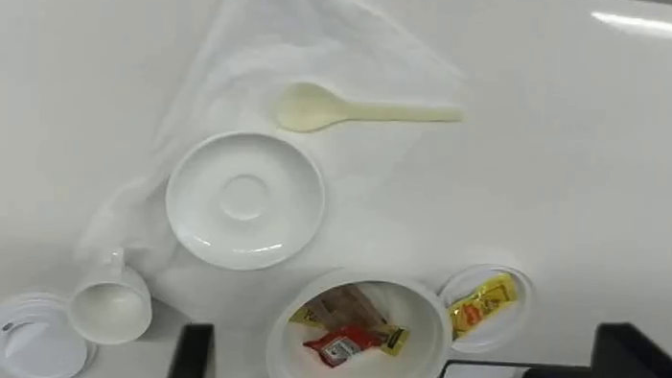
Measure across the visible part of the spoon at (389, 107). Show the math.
True span ~ 13.3 cm
Opposite edges: (276, 107), (456, 107)
Span in pixels = 456 - 276 = 180 px
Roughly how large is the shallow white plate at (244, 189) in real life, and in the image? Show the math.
True span ~ 12.0 cm
Opposite edges: (166, 201), (324, 201)
Span in pixels = 324 - 166 = 158 px
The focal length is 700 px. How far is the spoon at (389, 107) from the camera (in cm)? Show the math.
Depth = focal length * true span / span in pixels = 700 * 13.3 / 180 = 51.7 cm
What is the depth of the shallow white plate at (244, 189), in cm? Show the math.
Depth = focal length * true span / span in pixels = 700 * 12.0 / 158 = 53.2 cm
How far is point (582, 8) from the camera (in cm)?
48.9
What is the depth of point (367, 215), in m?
0.563
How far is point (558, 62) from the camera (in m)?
0.508
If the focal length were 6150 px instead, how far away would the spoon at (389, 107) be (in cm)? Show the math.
Depth = focal length * true span / span in pixels = 6150 * 13.3 / 180 = 454.4 cm
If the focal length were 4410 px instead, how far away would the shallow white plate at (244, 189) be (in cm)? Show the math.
Depth = focal length * true span / span in pixels = 4410 * 12.0 / 158 = 334.9 cm
